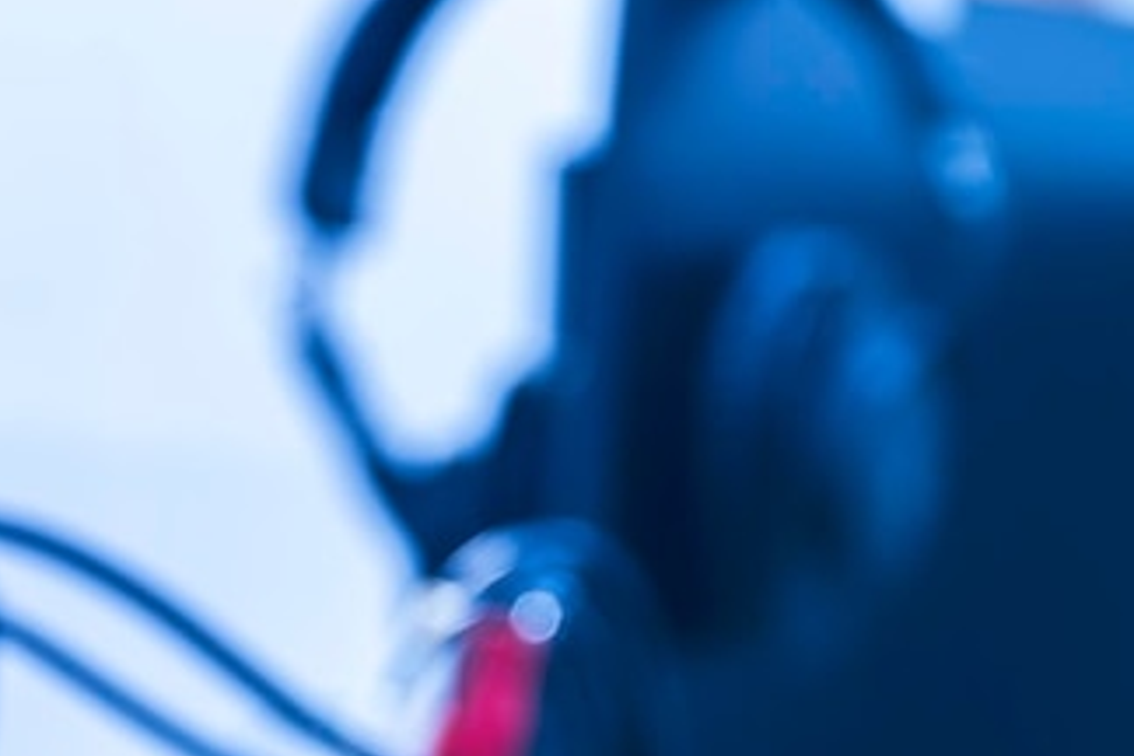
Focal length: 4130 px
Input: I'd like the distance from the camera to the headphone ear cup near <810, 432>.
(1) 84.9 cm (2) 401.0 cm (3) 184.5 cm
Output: (1) 84.9 cm
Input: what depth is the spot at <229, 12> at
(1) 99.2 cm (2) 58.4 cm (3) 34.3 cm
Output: (1) 99.2 cm
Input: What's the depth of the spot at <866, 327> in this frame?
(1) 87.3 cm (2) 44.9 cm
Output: (1) 87.3 cm
